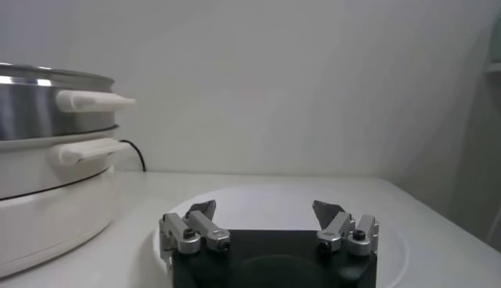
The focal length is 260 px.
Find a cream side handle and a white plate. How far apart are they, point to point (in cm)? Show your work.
Cream side handle: at (73, 100), depth ≈ 27.9 cm
White plate: at (264, 207), depth ≈ 44.1 cm
Gap across the image ≈ 26.3 cm
Depth gap = 44.1 - 27.9 = 16.2 cm
Total distance = √(gap across the image² + depth gap²) = √(26.3² + 16.2²) = 30.9 cm
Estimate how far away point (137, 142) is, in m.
0.68
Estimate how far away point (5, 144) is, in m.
0.24
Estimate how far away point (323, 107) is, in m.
0.66
